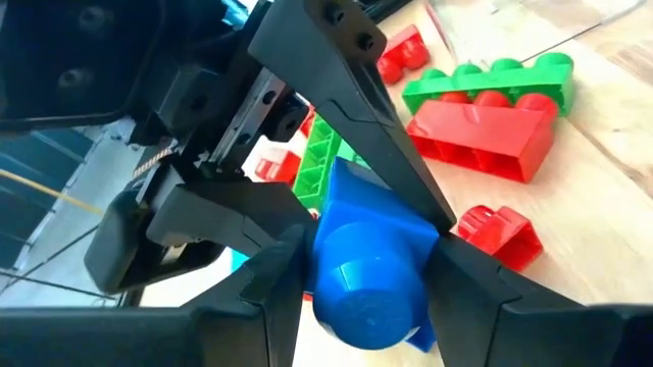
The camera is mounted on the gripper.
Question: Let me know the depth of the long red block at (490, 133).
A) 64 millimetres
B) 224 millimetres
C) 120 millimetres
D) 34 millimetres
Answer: B) 224 millimetres

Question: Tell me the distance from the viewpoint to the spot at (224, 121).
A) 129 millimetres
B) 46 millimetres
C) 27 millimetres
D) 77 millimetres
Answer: A) 129 millimetres

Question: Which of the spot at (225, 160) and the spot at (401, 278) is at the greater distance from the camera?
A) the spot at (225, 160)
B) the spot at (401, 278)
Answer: A) the spot at (225, 160)

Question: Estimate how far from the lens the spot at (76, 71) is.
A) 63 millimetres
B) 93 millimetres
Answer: B) 93 millimetres

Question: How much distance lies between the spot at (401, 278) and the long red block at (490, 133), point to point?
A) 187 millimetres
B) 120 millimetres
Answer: A) 187 millimetres

